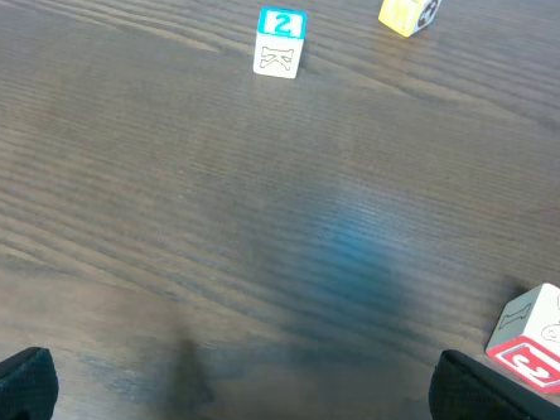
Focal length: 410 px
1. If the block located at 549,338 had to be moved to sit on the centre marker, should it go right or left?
left
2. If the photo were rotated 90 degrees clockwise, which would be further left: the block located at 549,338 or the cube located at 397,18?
the block
